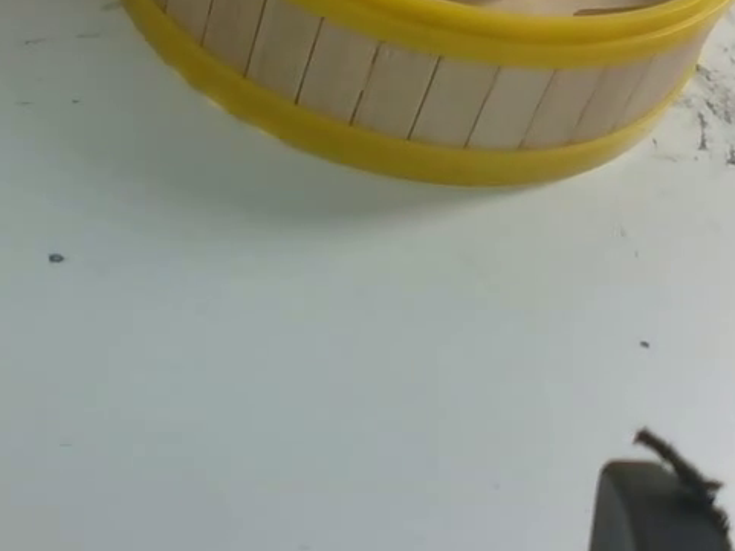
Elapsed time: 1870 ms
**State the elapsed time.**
The elapsed time is 1870 ms.

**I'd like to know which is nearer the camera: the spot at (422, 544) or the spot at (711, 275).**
the spot at (422, 544)

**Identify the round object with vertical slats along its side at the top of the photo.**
It looks like a round basket or similar container, only partly in view.

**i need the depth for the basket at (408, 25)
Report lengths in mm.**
386 mm

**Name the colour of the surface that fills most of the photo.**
Pale white-grey

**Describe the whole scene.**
A round, slatted container with yellow rims sits on a pale surface at the top of the view, partly cut off by the edge. The surface is mostly bare, with a few dark specks and some scuff marks at the upper right. A dark, blurry object, probably part of the gripper, pokes in at the lower right corner.

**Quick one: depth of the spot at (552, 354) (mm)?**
416 mm

